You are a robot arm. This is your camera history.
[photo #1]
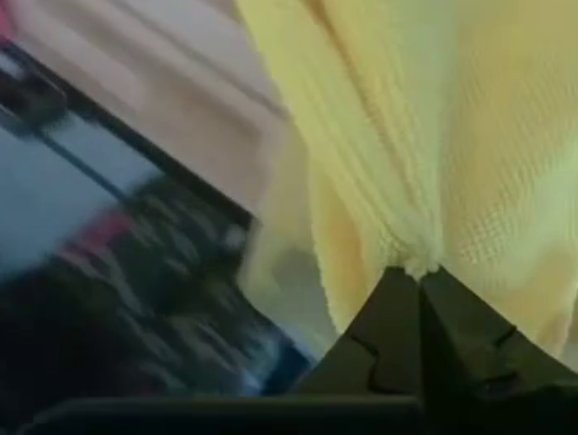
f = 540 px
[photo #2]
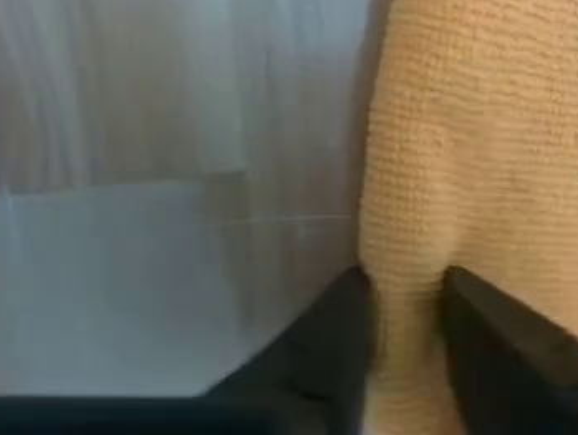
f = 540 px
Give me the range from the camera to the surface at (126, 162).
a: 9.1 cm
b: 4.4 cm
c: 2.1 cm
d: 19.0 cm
a
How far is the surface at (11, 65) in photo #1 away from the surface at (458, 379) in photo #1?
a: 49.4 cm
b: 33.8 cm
a
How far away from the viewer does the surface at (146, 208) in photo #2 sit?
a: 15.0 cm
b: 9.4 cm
b
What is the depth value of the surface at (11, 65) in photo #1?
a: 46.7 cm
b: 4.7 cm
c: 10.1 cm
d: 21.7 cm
a
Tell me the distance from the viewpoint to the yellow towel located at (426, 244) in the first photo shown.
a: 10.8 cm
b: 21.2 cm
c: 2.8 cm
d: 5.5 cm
a
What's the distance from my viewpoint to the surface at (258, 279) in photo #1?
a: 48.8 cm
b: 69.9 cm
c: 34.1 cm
c
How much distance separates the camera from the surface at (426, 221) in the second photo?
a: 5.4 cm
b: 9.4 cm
b
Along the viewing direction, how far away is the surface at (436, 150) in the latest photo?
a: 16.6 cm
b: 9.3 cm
b
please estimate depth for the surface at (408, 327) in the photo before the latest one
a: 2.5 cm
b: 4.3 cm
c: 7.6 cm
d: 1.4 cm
c
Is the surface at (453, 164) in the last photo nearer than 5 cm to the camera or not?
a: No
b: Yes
a
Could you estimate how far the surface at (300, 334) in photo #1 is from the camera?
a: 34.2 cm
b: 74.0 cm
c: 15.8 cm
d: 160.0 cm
a
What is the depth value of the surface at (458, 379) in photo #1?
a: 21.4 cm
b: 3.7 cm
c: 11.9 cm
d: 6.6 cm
d
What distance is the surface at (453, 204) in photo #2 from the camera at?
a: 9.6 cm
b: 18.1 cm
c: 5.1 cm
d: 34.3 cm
a
